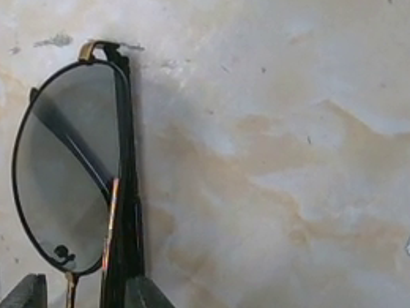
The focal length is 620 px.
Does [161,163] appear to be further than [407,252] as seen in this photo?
Yes

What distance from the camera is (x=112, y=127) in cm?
18.4

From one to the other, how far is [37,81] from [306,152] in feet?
0.294

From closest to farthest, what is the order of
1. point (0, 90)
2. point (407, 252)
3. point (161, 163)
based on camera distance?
point (407, 252) → point (161, 163) → point (0, 90)

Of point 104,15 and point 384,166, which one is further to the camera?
point 104,15

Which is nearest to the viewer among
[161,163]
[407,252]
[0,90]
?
[407,252]

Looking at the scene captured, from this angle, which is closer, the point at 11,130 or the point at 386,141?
the point at 386,141

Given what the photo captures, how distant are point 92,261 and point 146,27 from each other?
0.237 feet

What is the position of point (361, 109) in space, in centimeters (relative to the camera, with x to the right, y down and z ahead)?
(3.9, -1.1, 16.6)

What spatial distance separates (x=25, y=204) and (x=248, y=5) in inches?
3.57

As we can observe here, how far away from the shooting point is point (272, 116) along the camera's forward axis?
0.569ft

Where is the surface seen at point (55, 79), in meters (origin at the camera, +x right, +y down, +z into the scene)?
(-0.047, -0.024, 0.194)

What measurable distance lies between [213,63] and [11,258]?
91 millimetres

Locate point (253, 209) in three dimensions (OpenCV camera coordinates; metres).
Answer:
(0.013, 0.015, 0.173)

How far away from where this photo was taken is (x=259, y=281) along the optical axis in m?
0.171

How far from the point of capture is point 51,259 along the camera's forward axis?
190 millimetres

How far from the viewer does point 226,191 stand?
0.176 metres

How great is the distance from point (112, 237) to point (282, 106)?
60mm

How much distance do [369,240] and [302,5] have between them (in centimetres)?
6.4

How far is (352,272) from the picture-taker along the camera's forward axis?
16.3 cm

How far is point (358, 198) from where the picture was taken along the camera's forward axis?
164 mm

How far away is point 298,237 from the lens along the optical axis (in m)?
0.168

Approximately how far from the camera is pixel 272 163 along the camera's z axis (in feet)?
0.565
